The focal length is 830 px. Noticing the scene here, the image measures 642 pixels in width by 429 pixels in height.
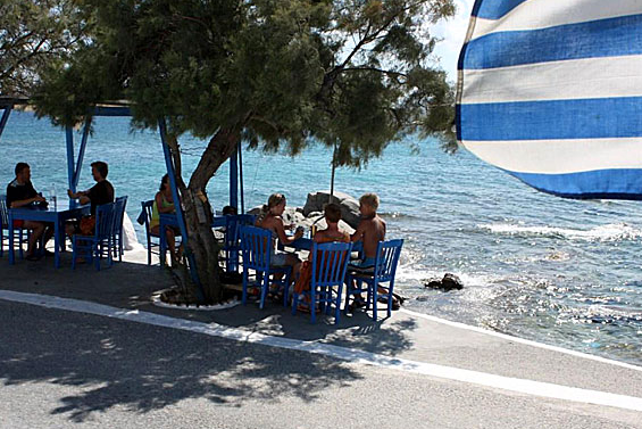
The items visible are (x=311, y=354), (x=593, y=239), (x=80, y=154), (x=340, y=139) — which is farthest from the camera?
(x=593, y=239)

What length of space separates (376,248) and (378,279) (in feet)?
1.12

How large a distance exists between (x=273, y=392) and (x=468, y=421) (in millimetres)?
1523

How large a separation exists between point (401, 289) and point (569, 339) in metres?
3.49

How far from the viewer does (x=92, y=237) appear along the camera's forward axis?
11.1 meters

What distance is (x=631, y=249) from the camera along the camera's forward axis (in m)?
21.9

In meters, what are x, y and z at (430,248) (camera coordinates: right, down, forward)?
(2.89, 0.90, 21.99)

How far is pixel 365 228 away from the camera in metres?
9.33

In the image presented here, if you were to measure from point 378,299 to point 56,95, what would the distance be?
4347mm

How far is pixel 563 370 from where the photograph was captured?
7491mm

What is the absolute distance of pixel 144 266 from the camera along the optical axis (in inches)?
454

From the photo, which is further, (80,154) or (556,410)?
(80,154)

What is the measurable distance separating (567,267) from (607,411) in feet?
42.8

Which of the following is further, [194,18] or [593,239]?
[593,239]

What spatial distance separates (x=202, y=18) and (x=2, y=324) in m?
3.62

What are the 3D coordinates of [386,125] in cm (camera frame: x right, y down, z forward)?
(69, -93, 871)

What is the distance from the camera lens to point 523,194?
4045 cm

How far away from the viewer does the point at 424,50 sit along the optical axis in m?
8.76

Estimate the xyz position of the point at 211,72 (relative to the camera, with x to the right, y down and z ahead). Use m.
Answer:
(-1.07, -1.39, 8.13)

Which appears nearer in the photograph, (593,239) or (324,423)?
(324,423)

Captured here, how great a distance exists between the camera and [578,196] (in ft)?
6.01

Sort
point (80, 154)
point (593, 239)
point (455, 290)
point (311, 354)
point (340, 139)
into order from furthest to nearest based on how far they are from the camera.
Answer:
1. point (593, 239)
2. point (455, 290)
3. point (80, 154)
4. point (340, 139)
5. point (311, 354)

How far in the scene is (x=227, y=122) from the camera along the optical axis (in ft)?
27.1
